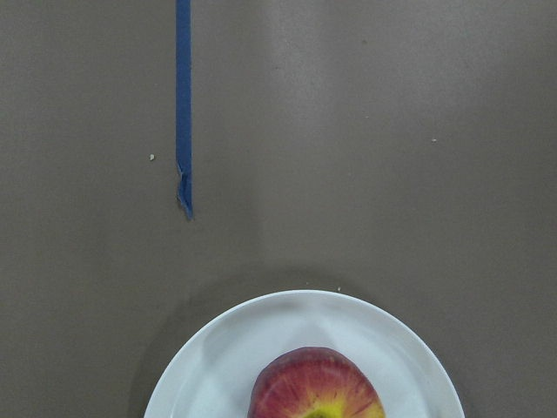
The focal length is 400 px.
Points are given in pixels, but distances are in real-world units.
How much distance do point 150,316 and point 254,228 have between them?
84 millimetres

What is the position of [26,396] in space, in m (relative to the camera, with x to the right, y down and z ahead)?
(-0.152, 0.113, 0.243)

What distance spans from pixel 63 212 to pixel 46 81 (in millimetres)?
87

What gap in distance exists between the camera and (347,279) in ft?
0.83

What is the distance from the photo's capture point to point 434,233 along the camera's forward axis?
25.6cm

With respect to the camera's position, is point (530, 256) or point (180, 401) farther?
point (530, 256)

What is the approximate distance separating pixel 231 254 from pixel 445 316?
13.8 cm

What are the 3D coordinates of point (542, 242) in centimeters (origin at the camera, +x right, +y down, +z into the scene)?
(16.8, 2.0, 25.6)

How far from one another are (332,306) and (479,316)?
94 millimetres

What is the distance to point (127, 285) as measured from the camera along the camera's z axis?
0.821ft

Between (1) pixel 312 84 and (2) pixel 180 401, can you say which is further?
(1) pixel 312 84

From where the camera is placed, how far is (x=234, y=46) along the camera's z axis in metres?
0.27

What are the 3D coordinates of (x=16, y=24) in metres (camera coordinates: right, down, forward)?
(-0.172, -0.122, 0.264)

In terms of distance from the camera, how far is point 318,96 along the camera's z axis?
0.26 meters

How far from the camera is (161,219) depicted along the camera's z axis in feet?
0.83

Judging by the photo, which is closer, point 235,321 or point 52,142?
point 235,321

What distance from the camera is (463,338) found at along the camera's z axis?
25.0 centimetres

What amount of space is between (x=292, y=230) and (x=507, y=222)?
137mm

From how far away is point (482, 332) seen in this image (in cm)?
25.0

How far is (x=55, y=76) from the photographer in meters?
0.26

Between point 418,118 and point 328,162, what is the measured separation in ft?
0.21
